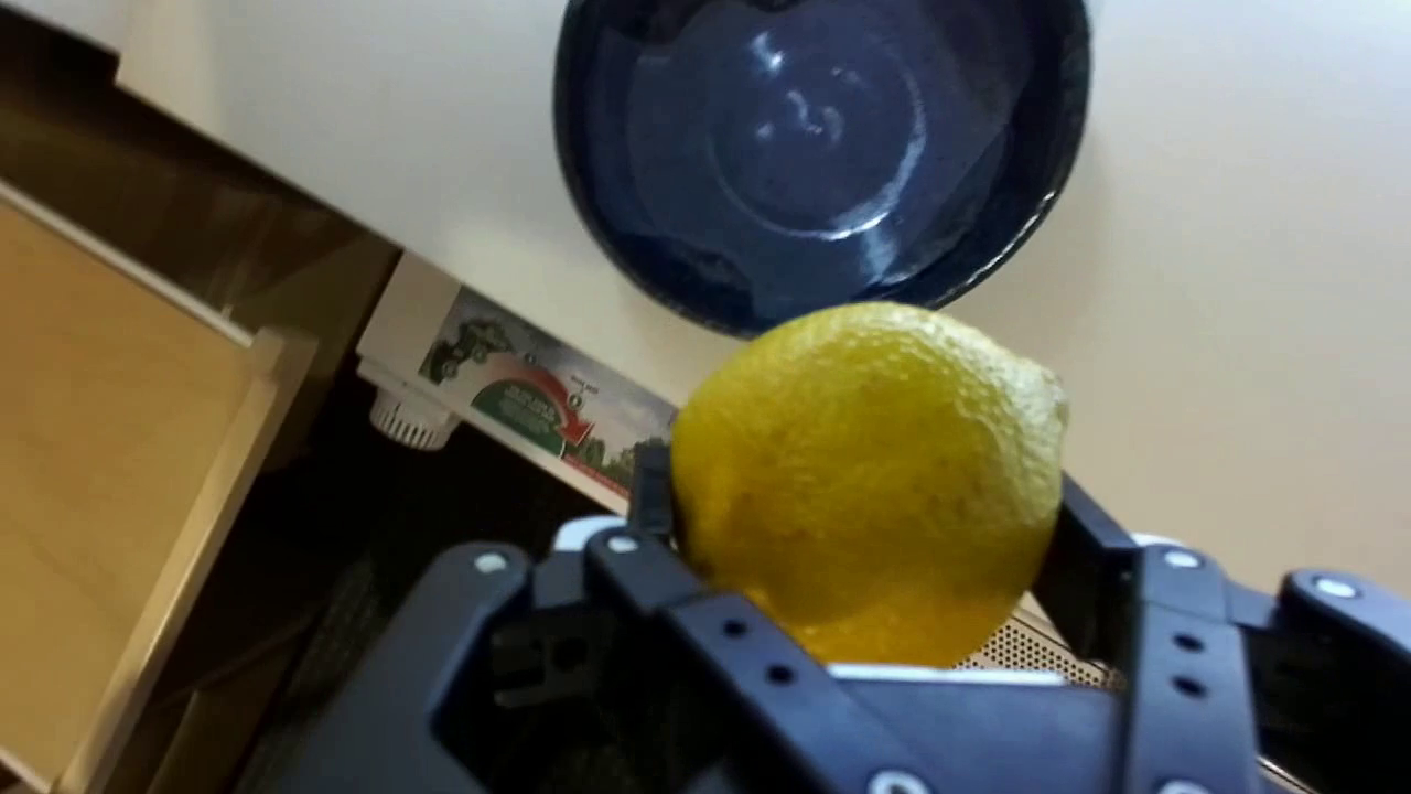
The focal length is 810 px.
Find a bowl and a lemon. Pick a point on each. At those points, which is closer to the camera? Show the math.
Bowl: at (663, 236), depth: about 32.9 cm
Lemon: at (866, 475), depth: about 12.5 cm
Compare the depths: 12.5 < 32.9
Closer to the camera: lemon
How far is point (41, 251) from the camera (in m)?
0.498
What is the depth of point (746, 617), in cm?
9.6
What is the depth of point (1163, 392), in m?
0.324
